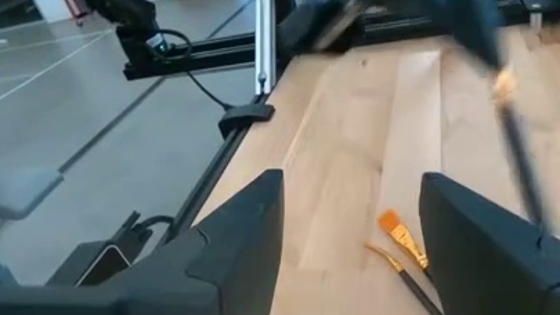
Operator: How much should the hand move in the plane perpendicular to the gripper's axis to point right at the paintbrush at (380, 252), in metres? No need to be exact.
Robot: right by 0.03 meters, down by 0.11 meters
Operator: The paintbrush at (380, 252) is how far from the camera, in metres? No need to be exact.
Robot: ~0.29 meters
